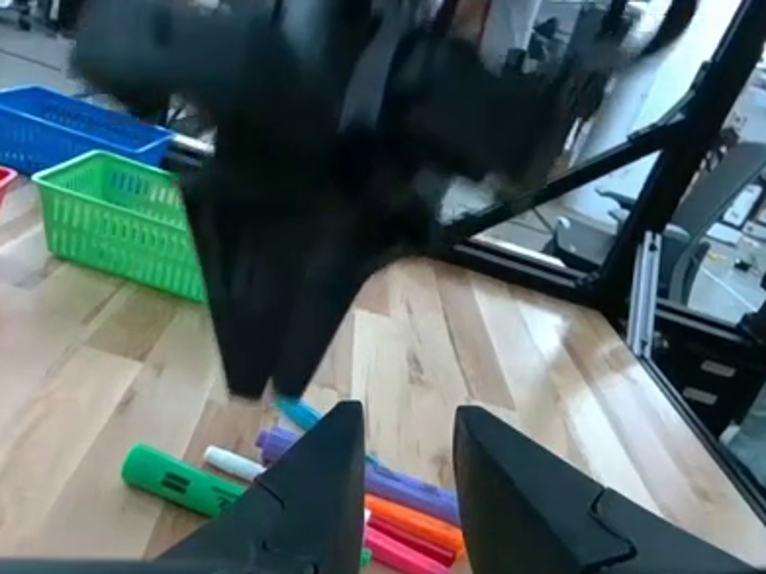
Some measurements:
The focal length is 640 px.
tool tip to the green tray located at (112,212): 15.7 in.
